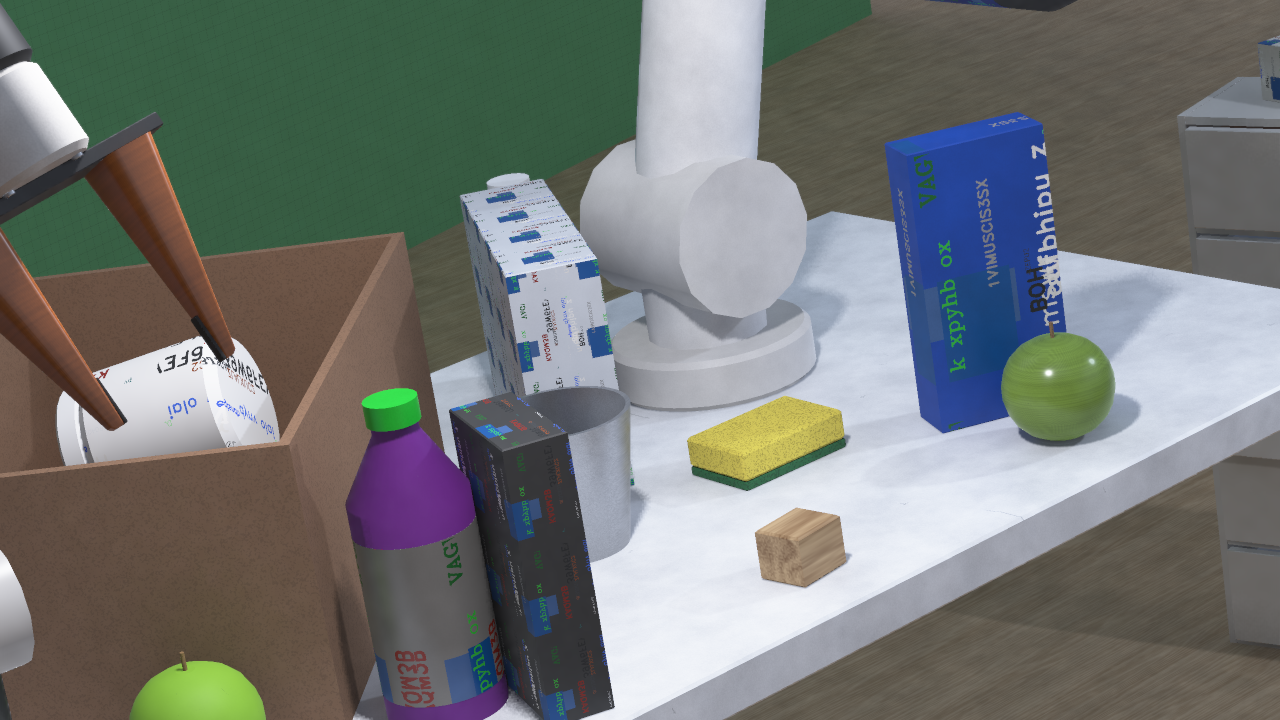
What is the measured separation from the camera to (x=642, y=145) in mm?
2091

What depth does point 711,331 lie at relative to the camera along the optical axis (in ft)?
6.891

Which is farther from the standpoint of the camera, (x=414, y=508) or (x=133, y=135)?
(x=414, y=508)

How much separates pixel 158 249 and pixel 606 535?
718 mm

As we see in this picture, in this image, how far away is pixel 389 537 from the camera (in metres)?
1.640

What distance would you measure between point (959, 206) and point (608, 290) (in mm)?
3445

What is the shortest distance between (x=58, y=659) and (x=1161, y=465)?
2.235ft

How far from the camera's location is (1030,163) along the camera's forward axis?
194.7 cm

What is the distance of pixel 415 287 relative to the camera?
219.34 inches

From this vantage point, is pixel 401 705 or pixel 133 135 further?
pixel 401 705

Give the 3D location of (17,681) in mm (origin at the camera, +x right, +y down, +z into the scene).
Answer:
(-342, 177, 1700)

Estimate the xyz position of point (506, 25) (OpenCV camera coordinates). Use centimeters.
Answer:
(-25.9, -64.9, 599.6)

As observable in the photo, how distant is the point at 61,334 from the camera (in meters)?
1.146

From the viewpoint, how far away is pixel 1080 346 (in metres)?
1.916

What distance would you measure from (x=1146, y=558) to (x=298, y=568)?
243.7 centimetres

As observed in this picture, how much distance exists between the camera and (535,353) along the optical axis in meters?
1.939
